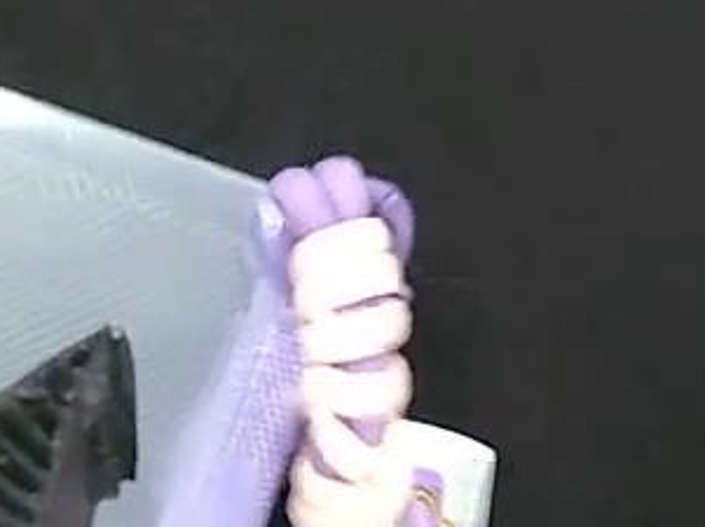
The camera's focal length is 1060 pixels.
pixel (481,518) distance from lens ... 20.9 cm
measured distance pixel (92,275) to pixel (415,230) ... 7.2 cm
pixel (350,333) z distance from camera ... 16.6 cm
